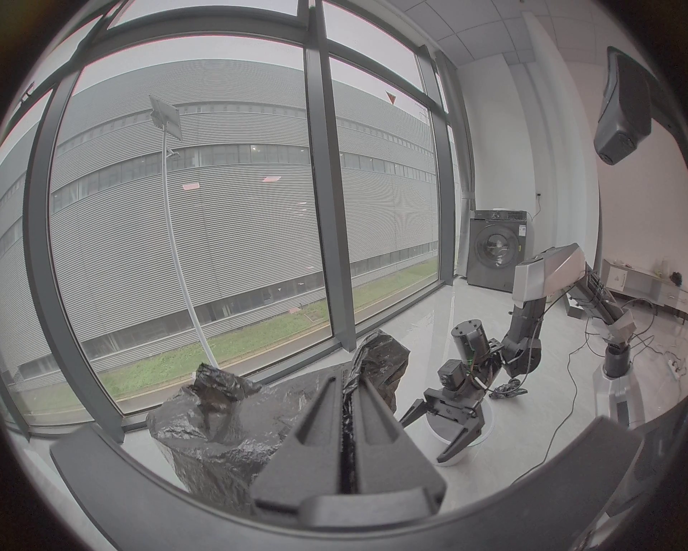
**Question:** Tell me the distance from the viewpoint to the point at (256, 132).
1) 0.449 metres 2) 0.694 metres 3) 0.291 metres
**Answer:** 2

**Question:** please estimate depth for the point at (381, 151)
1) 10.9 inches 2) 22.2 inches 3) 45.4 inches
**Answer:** 3

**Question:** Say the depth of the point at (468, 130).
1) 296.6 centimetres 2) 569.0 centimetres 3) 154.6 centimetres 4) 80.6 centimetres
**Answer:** 3

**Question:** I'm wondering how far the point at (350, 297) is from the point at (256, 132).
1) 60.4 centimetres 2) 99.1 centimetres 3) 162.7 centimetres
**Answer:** 2

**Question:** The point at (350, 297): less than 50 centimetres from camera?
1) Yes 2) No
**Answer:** 2

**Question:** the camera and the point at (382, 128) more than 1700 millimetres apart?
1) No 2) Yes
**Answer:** 1

